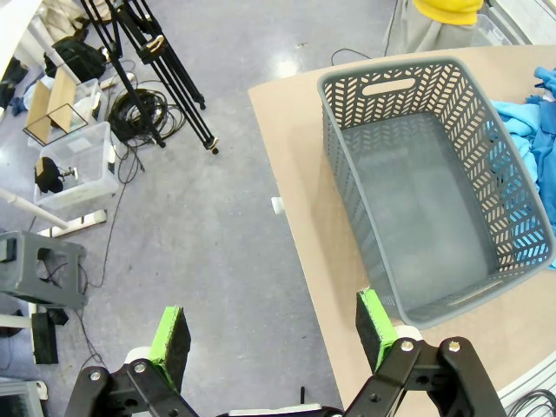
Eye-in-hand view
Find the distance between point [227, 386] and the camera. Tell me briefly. The distance from the camera to point [227, 386] is 114.9 cm.
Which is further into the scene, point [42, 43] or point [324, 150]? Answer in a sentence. Given point [42, 43] and point [324, 150], the farther one from the lens is point [42, 43].
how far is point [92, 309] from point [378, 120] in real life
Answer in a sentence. The actual distance between point [378, 120] and point [92, 309] is close to 149.8 cm.
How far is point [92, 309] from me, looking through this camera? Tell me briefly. The scene depth at point [92, 309] is 130.5 cm.
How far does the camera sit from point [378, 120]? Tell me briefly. From the lens, point [378, 120] is about 46.4 cm away.
